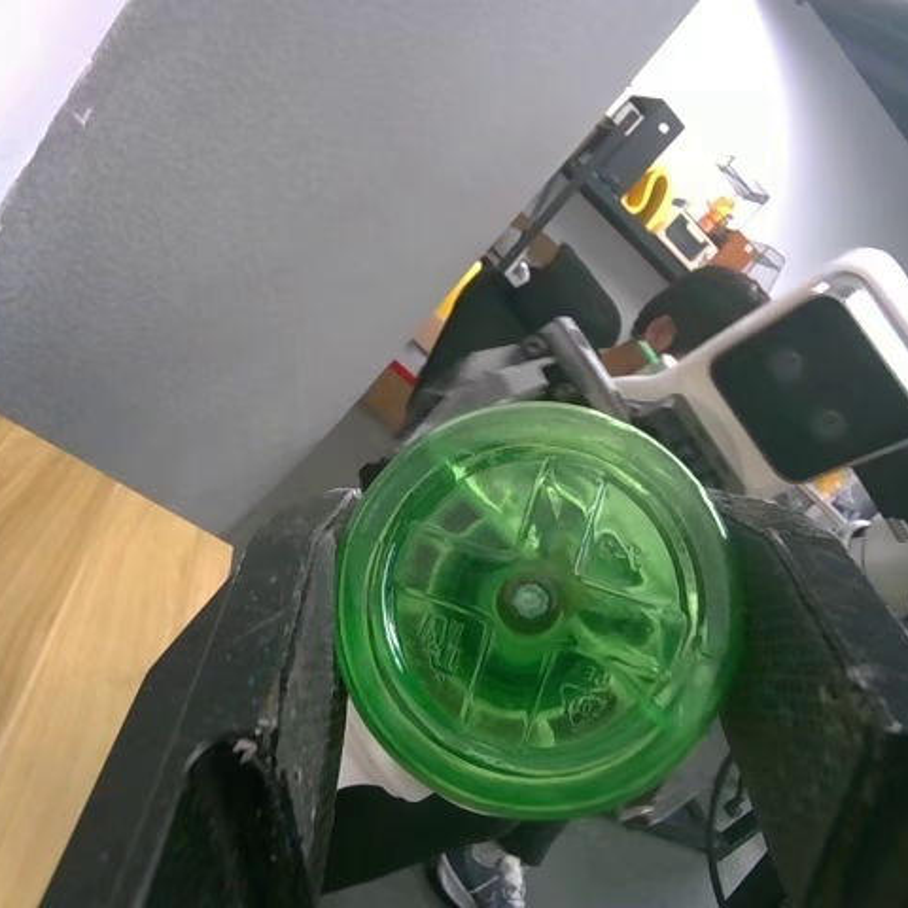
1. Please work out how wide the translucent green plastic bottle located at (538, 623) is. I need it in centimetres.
Best guess: 4.3 centimetres.
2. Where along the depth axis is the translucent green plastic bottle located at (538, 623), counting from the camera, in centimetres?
8.5 centimetres or so.
